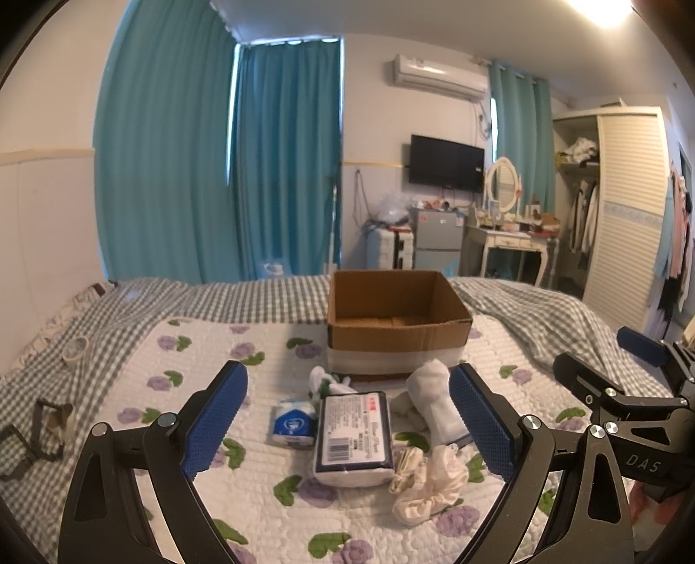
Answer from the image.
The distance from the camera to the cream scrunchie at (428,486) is 189 millimeters.
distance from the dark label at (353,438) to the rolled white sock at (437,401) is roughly 96 millimeters
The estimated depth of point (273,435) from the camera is 275 millimeters.
